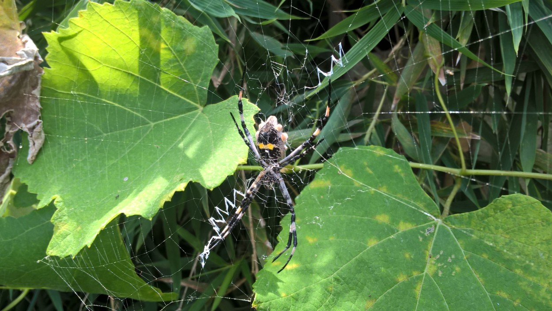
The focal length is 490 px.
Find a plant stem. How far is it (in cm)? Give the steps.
Pixel: (375, 118)
Edges: (364, 144), (387, 87)
Size in the image = √((387 − 364)² + (144 − 87)²) = 61 px
True size ≈ 2.1 cm
Depth = focal length × true size / size in the image = 490 × 2.1 / 61 = 16.9 cm
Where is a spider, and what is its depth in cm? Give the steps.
Pixel: (270, 170)
Edges: (202, 264), (328, 79)
Size in the image = √((328 − 202)² + (264 − 79)²) = 224 px
True size ≈ 7.5 cm
Depth = focal length × true size / size in the image = 490 × 7.5 / 224 = 16.4 cm
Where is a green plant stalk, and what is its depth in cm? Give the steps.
Pixel: (449, 118)
Edges: (437, 67), (463, 174)
Size in the image = √((463 − 437)² + (174 − 67)²) = 110 px
True size ≈ 3.2 cm
Depth = focal length × true size / size in the image = 490 × 3.2 / 110 = 14.3 cm
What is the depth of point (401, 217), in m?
0.13
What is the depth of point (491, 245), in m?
0.12
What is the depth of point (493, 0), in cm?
13.8
